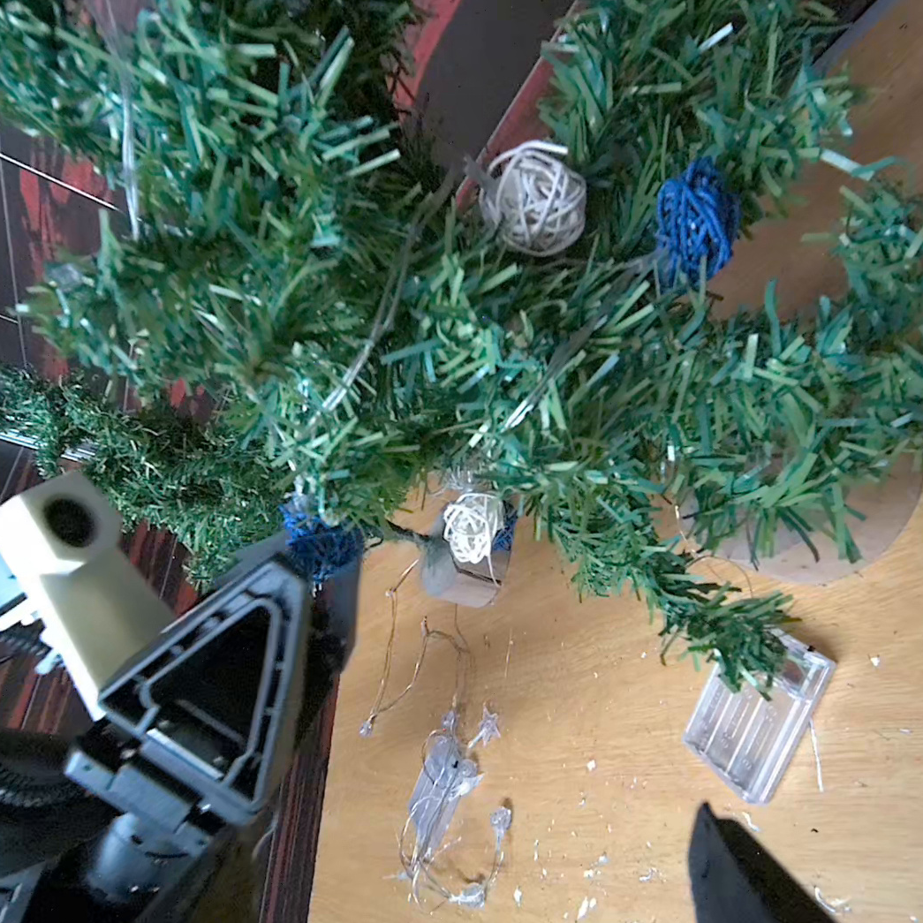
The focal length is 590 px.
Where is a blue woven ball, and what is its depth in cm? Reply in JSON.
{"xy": [699, 210], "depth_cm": 16.0}
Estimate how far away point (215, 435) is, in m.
0.453
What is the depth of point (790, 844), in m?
0.286
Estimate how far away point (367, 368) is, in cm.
15.8
